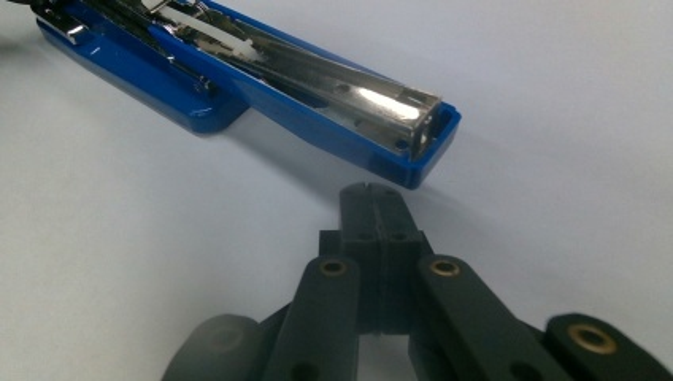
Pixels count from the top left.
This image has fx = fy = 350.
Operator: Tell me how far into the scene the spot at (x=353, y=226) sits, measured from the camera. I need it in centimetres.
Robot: Approximately 8.1 cm
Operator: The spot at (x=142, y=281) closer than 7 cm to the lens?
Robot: Nope
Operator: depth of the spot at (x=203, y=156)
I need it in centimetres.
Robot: Approximately 13.4 cm
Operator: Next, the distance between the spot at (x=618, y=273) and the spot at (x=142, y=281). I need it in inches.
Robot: Approximately 5.8 in
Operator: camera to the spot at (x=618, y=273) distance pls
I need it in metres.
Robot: Approximately 0.104 m
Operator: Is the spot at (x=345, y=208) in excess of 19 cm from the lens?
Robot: Nope
